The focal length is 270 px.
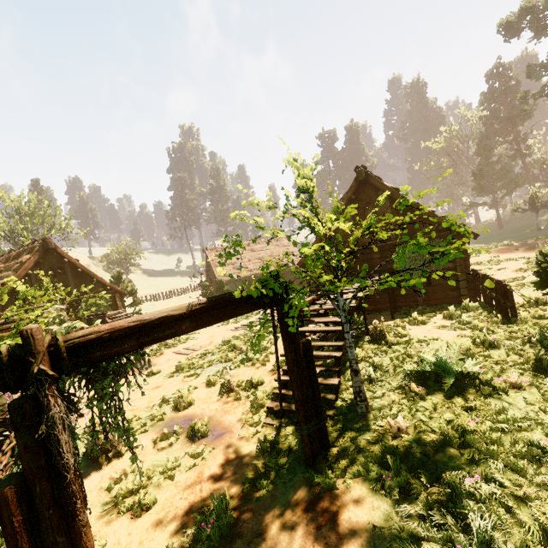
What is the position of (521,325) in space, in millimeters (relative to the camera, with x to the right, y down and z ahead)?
(7478, 1563, 8266)

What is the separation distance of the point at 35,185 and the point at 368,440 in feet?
270

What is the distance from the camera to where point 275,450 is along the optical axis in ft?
18.6

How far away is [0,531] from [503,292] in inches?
565

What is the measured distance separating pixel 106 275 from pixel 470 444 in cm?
7370

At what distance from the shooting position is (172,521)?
4648 millimetres

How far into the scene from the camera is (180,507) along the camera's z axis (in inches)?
193

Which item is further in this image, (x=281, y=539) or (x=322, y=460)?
(x=322, y=460)

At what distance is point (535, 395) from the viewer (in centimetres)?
523

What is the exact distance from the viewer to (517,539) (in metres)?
3.14

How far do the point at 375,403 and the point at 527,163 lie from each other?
2296 inches

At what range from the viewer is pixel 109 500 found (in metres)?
5.39

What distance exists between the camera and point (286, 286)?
4.99 meters

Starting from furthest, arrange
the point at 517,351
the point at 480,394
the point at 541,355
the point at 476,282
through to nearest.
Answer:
the point at 476,282 > the point at 517,351 > the point at 541,355 > the point at 480,394

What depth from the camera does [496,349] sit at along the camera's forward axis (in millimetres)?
7020

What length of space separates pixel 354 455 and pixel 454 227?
179 inches

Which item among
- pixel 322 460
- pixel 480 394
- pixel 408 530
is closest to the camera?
pixel 408 530

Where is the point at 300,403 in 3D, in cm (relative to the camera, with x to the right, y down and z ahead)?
(47, 233, 493)

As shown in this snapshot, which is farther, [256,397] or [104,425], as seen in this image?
[256,397]

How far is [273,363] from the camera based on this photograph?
10062 mm

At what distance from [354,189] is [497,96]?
47.1m

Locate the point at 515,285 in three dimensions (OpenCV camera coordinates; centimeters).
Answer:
(1190, 57, 1353)

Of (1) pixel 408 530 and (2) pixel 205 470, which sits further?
(2) pixel 205 470
